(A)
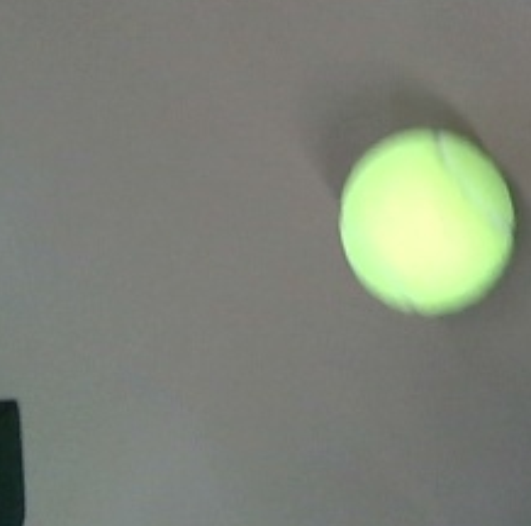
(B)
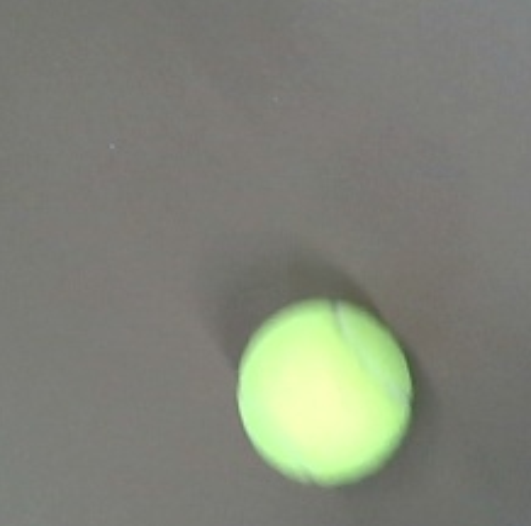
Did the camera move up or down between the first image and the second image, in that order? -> up
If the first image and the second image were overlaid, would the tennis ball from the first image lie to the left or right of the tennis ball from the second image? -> right
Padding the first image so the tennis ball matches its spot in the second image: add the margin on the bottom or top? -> top
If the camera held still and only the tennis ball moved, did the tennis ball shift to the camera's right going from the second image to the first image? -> yes
